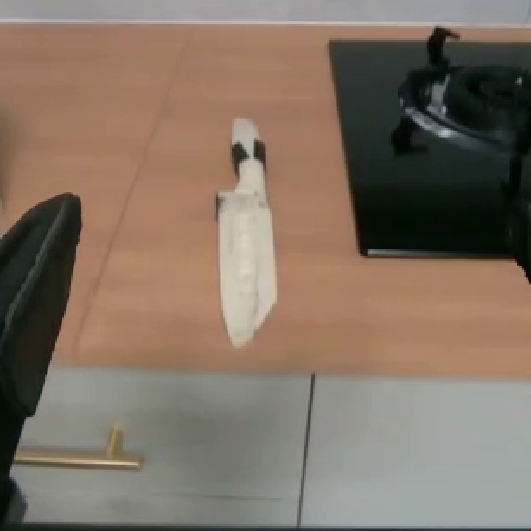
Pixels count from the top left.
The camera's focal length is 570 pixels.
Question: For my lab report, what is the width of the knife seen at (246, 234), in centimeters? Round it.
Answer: Approximately 4 cm.

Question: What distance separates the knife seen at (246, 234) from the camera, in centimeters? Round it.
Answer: Depth: 44 cm.

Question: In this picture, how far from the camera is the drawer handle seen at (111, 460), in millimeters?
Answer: About 469 mm.

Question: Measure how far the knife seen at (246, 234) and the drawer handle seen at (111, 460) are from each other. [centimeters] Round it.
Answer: That's roughly 22 cm.

